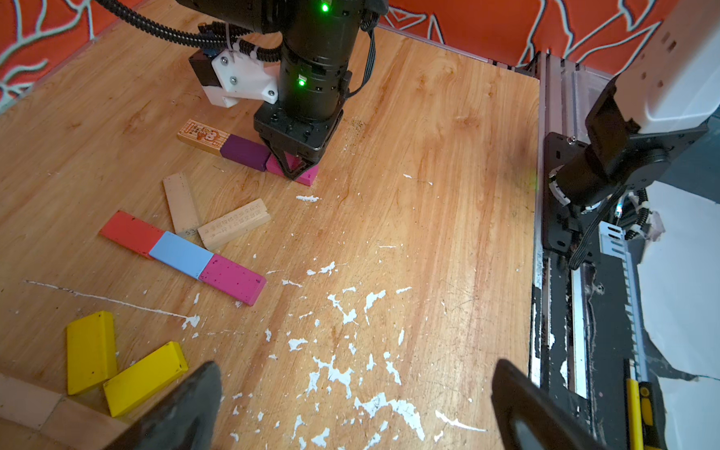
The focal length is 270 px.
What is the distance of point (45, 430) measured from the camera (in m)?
0.221

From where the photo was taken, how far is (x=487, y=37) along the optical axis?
56.1 centimetres

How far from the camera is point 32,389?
0.748 feet

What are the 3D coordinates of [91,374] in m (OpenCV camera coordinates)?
(-0.235, 0.122, 0.237)

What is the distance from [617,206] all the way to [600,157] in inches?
5.65

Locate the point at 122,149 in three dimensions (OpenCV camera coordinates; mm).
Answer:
(-307, -92, 345)

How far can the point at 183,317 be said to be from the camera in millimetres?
275

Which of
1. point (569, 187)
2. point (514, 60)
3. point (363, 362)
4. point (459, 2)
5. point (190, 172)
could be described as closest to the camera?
point (363, 362)

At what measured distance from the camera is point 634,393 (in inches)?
11.36

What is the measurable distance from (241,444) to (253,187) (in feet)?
0.822

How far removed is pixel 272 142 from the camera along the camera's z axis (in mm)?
271

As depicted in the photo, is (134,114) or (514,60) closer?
(134,114)

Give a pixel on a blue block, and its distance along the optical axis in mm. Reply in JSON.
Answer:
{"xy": [181, 253], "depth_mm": 286}

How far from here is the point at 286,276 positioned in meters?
0.305

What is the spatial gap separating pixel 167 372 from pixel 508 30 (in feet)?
2.414

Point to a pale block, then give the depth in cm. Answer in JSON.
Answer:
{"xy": [181, 204], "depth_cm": 31.0}

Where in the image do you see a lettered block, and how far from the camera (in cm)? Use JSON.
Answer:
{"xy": [232, 222], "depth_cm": 30.7}

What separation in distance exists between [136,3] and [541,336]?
30.87 inches

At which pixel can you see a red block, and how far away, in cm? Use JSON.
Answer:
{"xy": [132, 233], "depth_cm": 29.0}

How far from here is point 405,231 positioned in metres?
0.345

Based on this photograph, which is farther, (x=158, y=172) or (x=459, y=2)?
(x=459, y=2)
